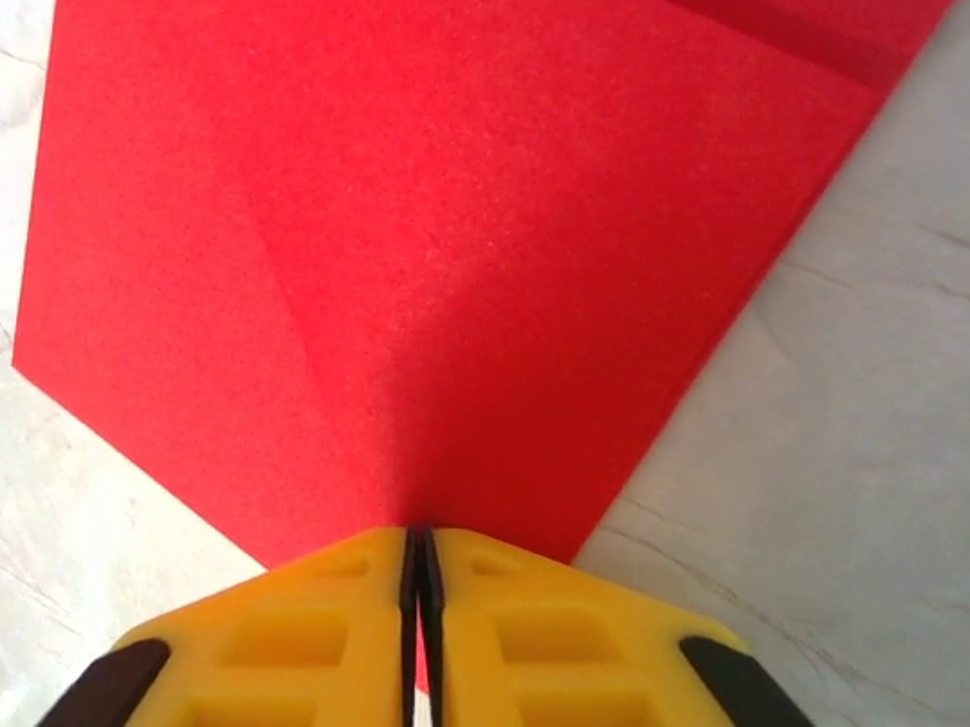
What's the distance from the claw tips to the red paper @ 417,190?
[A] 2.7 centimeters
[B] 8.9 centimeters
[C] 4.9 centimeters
[C] 4.9 centimeters
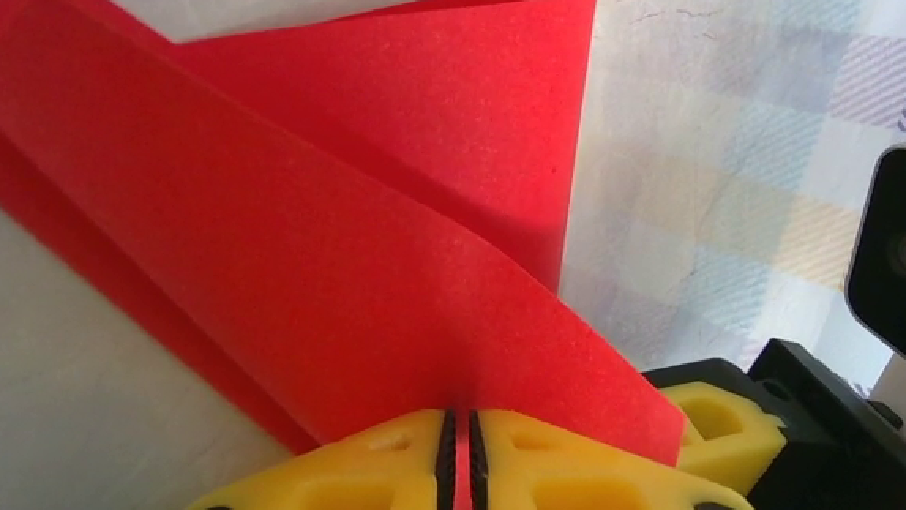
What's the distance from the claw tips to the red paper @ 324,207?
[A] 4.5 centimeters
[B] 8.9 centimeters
[A] 4.5 centimeters
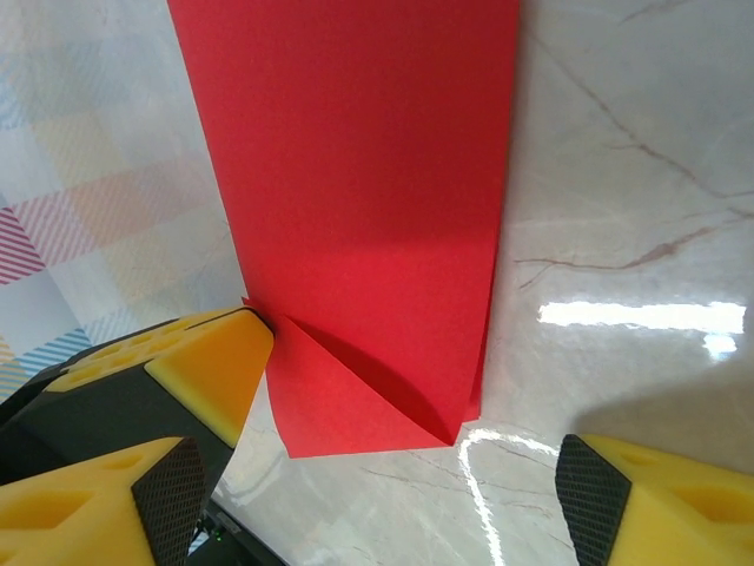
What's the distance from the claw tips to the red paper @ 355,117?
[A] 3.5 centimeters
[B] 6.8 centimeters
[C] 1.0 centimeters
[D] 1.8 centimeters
[B] 6.8 centimeters
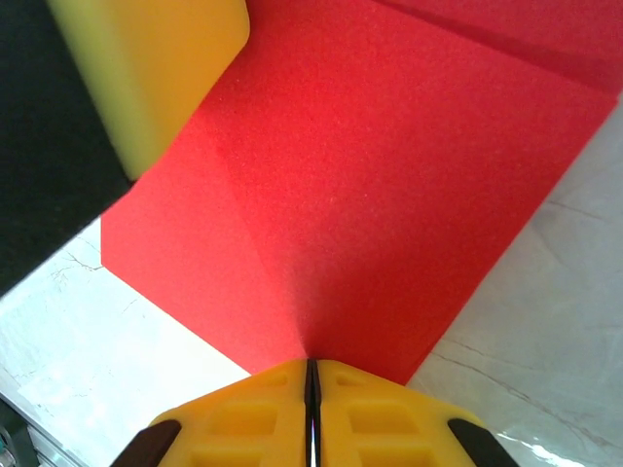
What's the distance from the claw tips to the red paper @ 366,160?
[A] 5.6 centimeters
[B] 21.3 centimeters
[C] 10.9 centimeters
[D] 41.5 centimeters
[A] 5.6 centimeters
